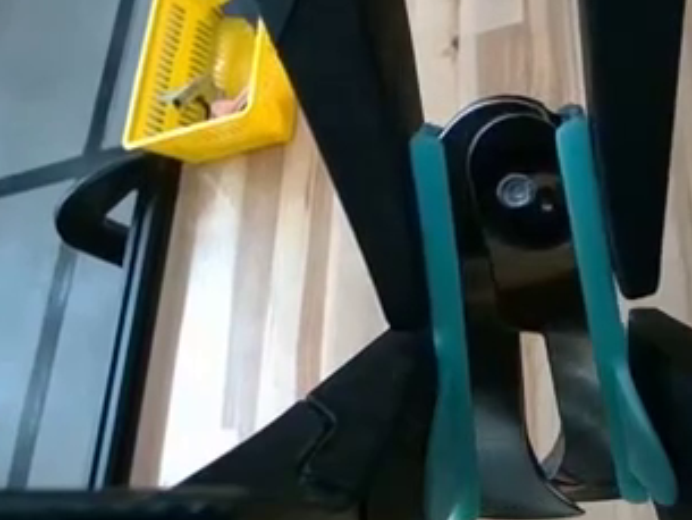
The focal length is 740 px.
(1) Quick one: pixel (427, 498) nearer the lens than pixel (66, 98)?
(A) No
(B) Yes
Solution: B
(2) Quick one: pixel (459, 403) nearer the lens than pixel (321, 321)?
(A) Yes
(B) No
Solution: A
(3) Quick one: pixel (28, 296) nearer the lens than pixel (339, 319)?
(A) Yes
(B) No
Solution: B
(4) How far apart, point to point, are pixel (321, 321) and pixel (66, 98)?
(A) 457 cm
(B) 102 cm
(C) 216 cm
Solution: C
